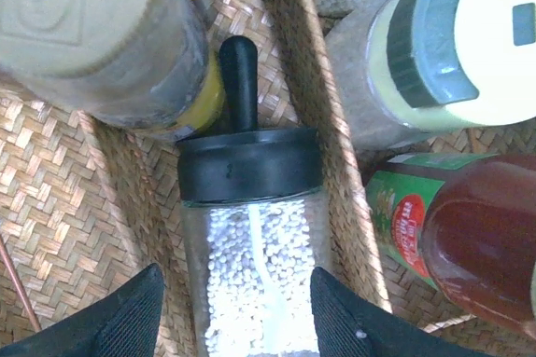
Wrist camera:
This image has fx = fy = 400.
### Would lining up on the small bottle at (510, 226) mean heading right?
Yep

